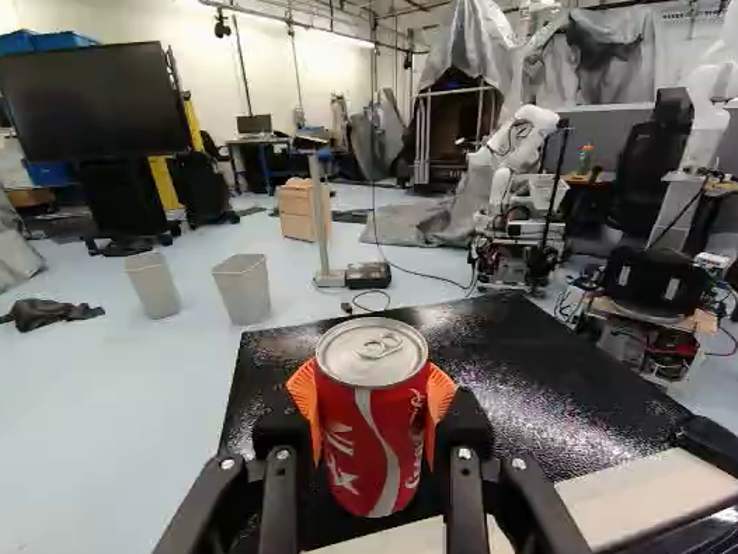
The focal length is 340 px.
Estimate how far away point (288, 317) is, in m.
2.241
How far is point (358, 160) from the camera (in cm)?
740.6
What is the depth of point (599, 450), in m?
0.303
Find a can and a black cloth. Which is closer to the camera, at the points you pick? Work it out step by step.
Can: at (371, 366), depth ≈ 15.8 cm
Black cloth: at (31, 313), depth ≈ 222.0 cm
Depths: 15.8 < 222.0
Answer: can
